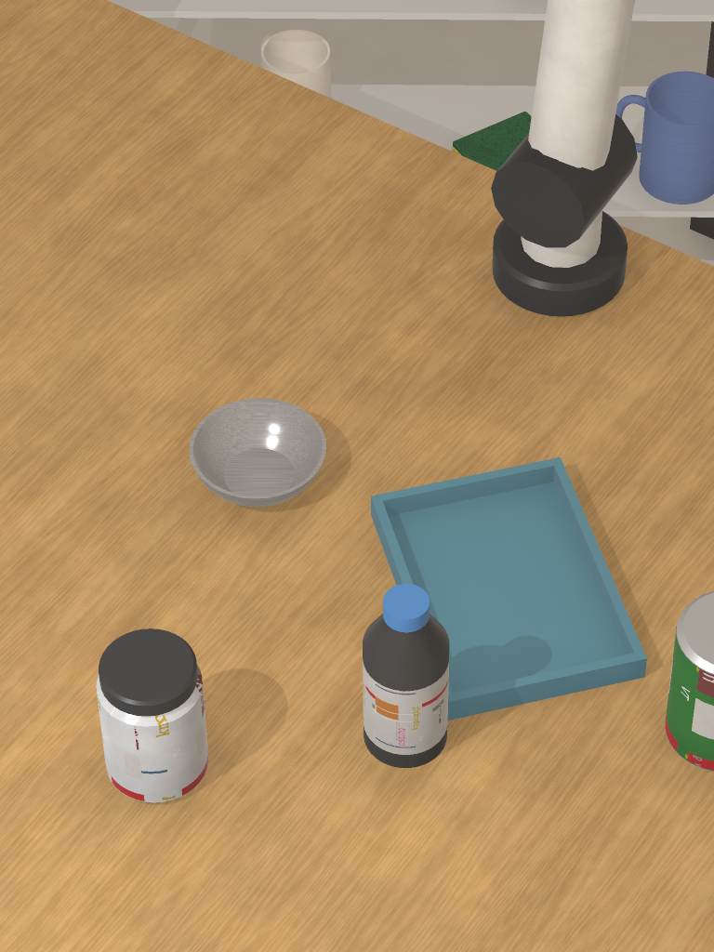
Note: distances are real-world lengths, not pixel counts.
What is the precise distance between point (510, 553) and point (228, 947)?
38.0 centimetres

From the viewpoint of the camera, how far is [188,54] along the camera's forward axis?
2413 millimetres

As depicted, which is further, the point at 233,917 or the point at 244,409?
the point at 244,409

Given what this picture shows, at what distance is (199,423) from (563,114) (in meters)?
0.348

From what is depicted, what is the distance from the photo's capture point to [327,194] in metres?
2.292

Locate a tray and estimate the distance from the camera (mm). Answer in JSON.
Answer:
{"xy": [511, 585], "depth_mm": 2010}

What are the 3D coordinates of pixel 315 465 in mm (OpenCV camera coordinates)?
(-30, -8, 2065)

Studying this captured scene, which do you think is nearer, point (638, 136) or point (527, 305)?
point (527, 305)

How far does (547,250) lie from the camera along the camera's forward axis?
7.128 ft

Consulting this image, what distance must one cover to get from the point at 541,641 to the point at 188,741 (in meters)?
0.276

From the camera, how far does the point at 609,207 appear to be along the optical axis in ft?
10.299

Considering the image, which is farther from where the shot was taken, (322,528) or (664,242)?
(664,242)

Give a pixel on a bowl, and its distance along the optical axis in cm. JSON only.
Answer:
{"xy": [257, 451], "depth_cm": 209.8}

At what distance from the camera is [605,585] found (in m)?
1.986

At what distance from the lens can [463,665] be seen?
196.2cm

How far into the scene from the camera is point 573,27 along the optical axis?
2005 millimetres

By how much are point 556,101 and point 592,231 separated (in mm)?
141

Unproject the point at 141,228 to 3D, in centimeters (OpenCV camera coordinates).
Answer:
(-17.2, -19.8, 226.7)

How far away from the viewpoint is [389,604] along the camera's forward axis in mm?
1820
